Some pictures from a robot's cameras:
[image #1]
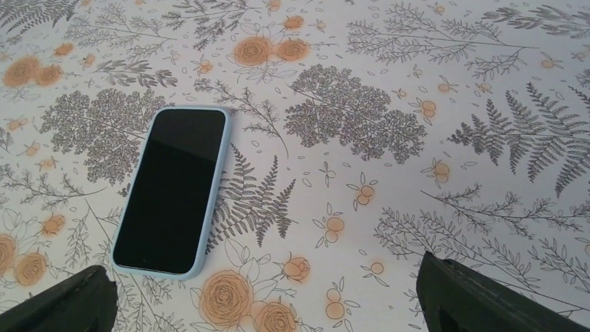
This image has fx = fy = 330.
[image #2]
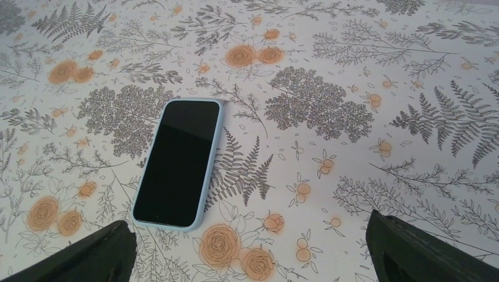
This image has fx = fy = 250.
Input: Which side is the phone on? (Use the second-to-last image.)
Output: Left.
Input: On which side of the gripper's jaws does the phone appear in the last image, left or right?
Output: Left.
